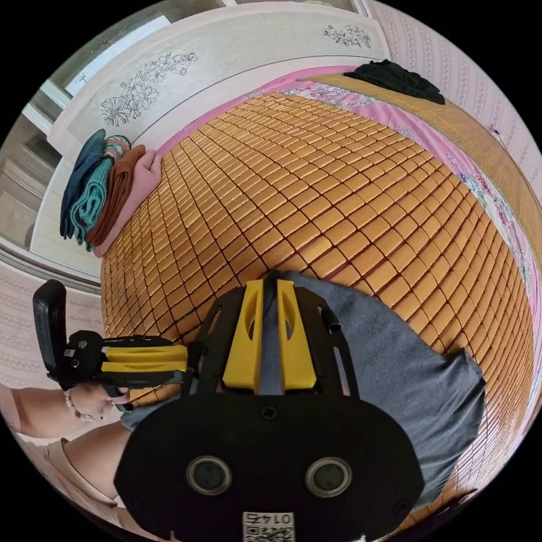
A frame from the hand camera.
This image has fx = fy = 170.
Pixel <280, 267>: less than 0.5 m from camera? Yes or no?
yes
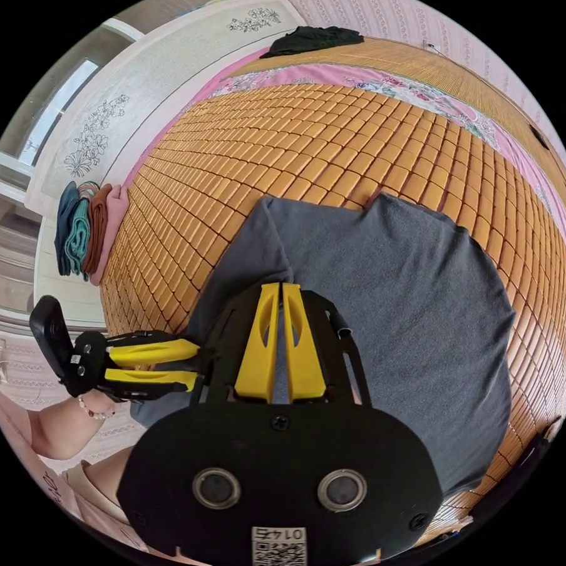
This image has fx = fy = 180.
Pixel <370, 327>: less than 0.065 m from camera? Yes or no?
no
